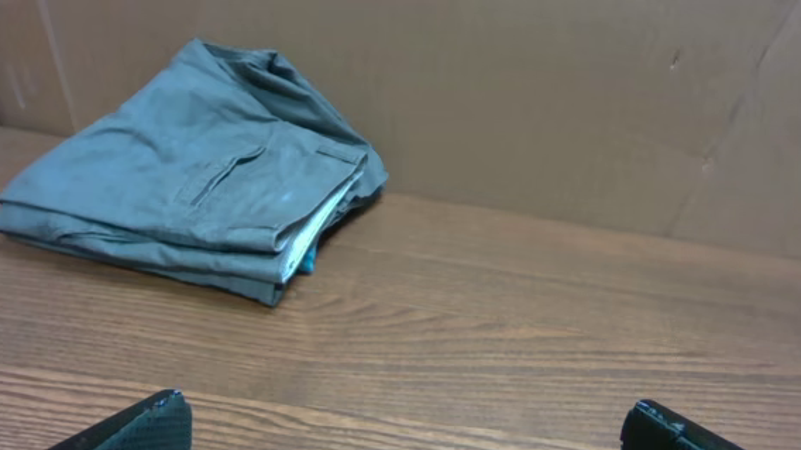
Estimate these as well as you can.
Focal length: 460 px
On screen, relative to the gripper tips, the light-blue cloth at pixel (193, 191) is higher.
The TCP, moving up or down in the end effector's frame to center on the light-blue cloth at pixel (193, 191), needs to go 0.054 m down.
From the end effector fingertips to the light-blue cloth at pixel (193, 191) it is 0.372 m.
